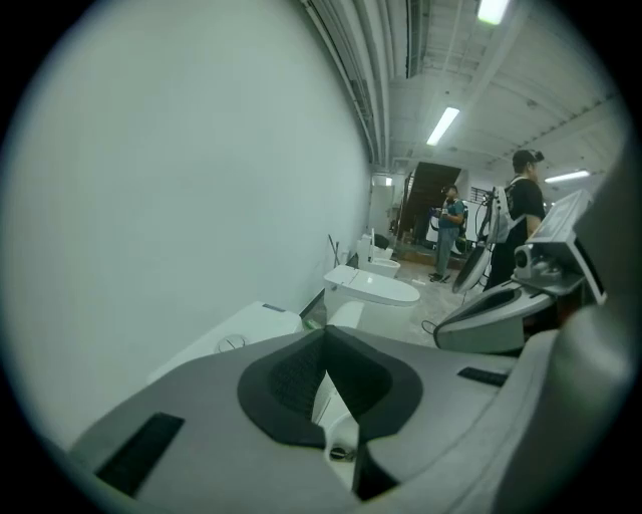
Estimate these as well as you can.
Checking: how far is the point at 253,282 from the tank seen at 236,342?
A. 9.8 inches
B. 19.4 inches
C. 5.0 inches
B

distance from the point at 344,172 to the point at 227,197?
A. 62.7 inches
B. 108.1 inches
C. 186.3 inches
A

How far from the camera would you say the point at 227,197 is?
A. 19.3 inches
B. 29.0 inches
A

